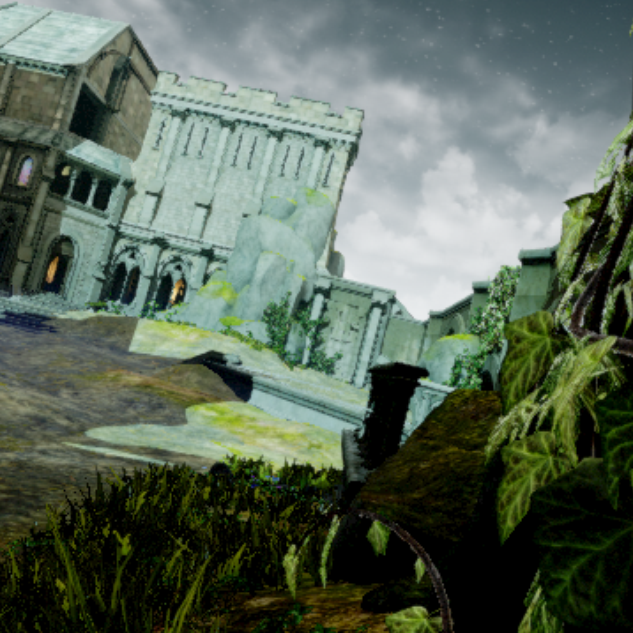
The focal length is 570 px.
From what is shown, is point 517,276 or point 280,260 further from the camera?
point 280,260

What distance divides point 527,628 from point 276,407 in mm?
14715

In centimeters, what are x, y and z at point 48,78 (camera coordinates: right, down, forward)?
(-1717, -1520, 3428)

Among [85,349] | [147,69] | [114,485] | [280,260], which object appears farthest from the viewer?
[147,69]

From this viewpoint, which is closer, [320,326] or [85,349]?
[85,349]

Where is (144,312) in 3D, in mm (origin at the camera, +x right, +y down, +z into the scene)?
(-11098, -336, 35070)

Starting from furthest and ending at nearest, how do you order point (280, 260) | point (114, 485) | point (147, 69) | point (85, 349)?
point (147, 69)
point (280, 260)
point (85, 349)
point (114, 485)

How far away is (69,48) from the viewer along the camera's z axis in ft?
117

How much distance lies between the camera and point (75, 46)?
3589cm

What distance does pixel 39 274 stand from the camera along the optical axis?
3278 cm

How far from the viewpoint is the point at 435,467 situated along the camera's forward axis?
11.8ft

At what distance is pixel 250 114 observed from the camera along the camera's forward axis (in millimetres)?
36226

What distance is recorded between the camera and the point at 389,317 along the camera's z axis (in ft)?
114

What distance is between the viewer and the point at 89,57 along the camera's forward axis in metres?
34.9

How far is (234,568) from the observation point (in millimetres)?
2895

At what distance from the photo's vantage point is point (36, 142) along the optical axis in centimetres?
3253

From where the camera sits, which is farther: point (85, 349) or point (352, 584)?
point (85, 349)

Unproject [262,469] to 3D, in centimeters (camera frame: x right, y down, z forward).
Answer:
(-81, 217, 808)

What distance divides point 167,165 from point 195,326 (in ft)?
38.2

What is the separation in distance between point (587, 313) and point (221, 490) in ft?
15.7

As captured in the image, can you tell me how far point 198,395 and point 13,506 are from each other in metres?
11.2

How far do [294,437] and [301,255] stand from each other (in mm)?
21805

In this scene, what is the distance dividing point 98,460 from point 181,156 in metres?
31.9
